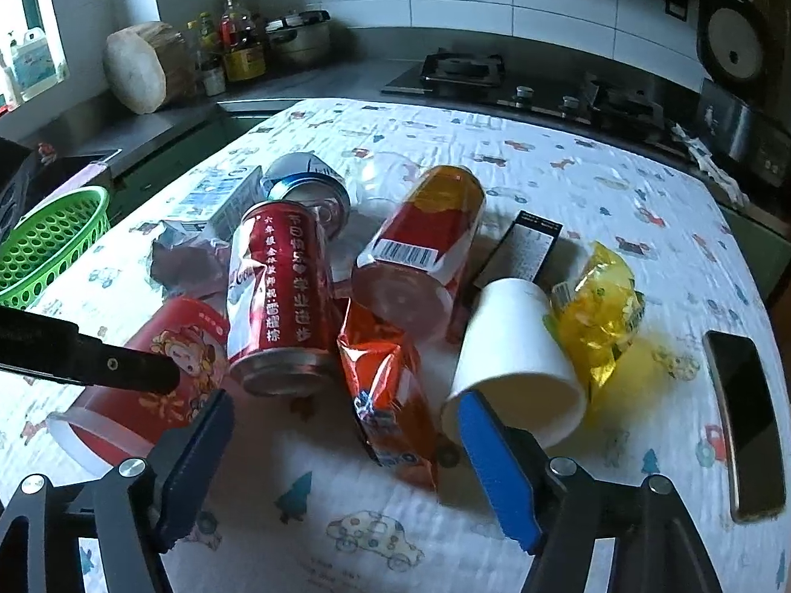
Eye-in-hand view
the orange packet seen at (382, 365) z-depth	16.2 cm
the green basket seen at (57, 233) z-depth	53.0 cm
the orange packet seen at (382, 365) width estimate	3.0 cm
